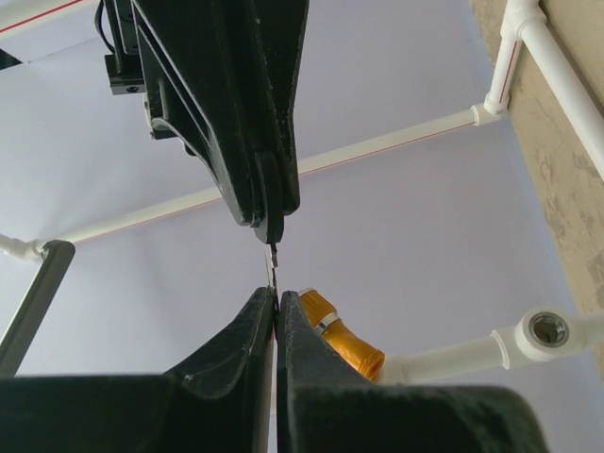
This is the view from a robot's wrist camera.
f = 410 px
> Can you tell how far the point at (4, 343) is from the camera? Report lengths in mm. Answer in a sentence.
The distance between the lens and the point at (4, 343) is 371 millimeters.
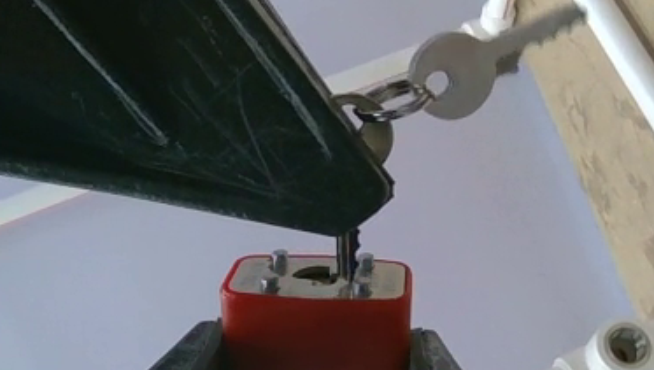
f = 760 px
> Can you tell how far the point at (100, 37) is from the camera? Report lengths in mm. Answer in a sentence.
The distance between the lens and the point at (100, 37) is 114 millimeters.
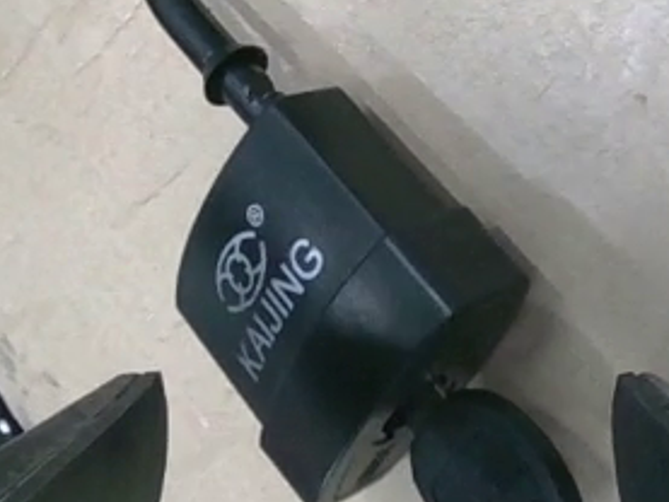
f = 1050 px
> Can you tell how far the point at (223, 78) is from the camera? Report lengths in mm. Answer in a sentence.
The distance between the lens and the point at (223, 78) is 181 millimeters.
